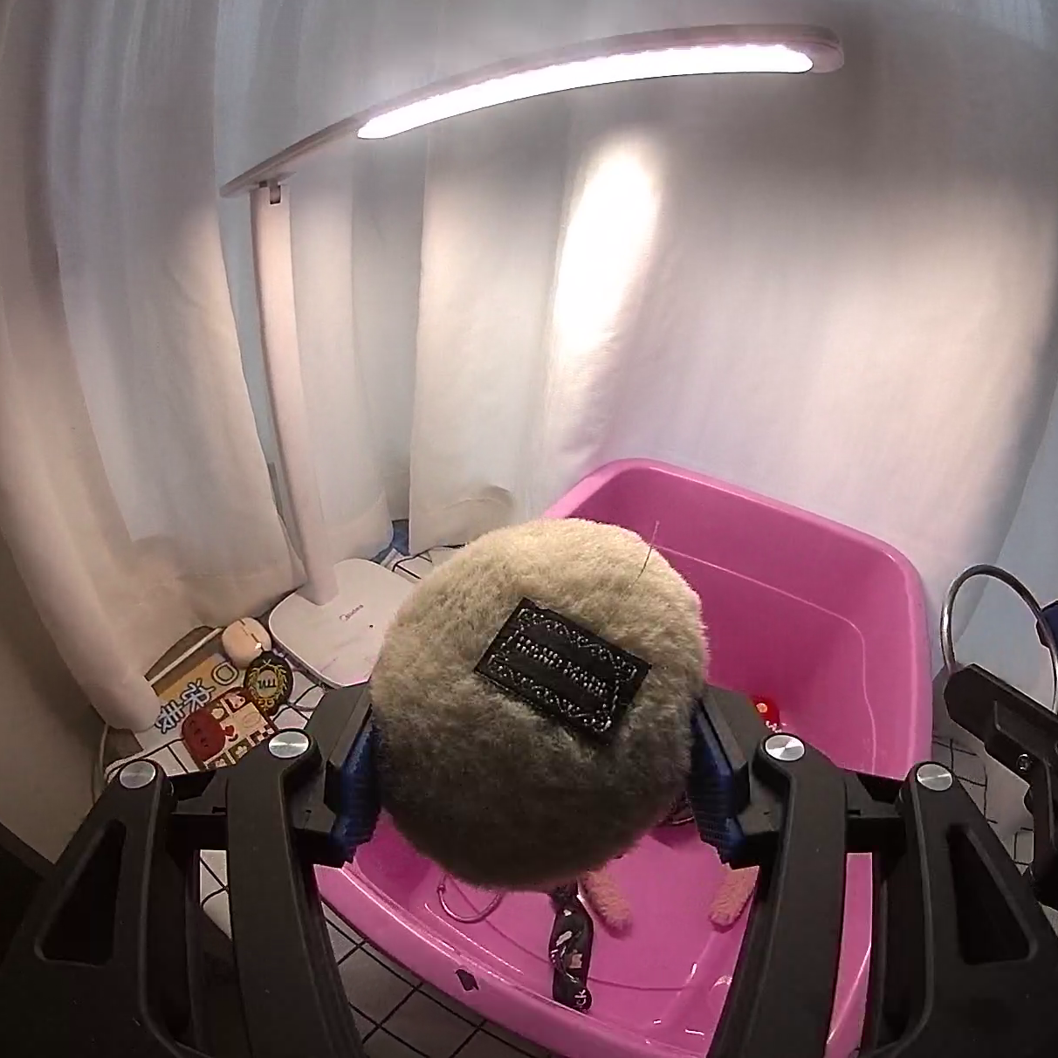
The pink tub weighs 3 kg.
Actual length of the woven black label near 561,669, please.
1.0 in
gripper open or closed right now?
It's partly open, with its jaws closed around a fuzzy round object.
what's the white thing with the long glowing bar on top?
a desk lamp
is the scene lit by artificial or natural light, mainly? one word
Artificial
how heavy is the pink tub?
3 kg
